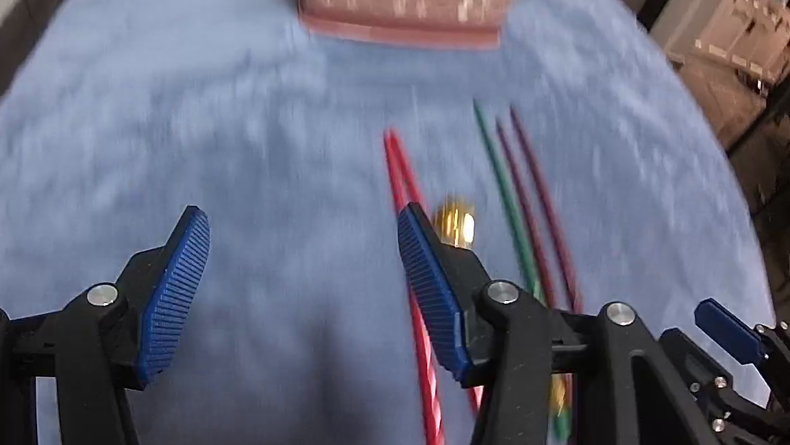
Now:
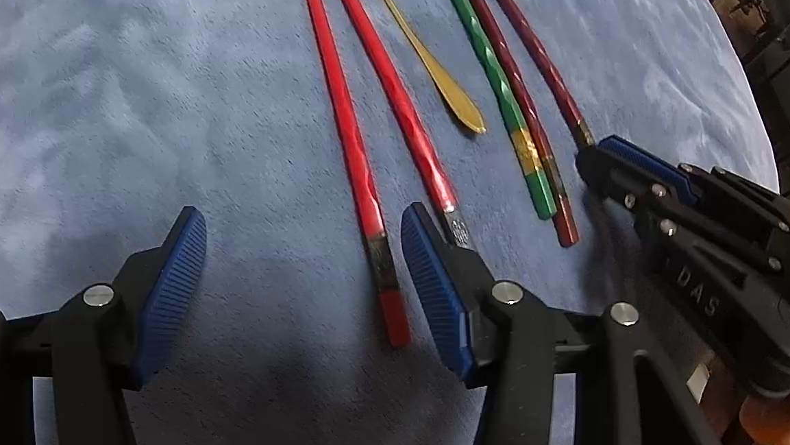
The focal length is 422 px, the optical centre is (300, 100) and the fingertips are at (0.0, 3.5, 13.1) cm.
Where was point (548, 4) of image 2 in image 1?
[597, 249]
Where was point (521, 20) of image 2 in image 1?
[572, 272]
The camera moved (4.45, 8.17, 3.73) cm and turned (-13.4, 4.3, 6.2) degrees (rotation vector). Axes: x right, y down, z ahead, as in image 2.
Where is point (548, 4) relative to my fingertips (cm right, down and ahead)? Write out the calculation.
Same point in image 1: (597, 249)
Lens distortion: too large to triangulate
Estimated depth ~ 21.3 cm
Right of the camera ~ 14.6 cm
Down from the camera ~ -5.7 cm
Offset = (right, down, depth) - fingertips = (14.6, -5.7, 21.3) - (0.0, 3.5, 13.1) = (14.6, -9.2, 8.2) cm
Between the fingers? no
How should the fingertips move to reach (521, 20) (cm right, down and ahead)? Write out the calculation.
Same point in image 1: (572, 272)
Lens distortion: too large to triangulate
Estimated depth ~ 19.8 cm
Right of the camera ~ 11.6 cm
Down from the camera ~ -4.2 cm
Offset = (right, down, depth) - fingertips = (11.6, -4.2, 19.8) - (0.0, 3.5, 13.1) = (11.6, -7.7, 6.7) cm
Between the fingers? no
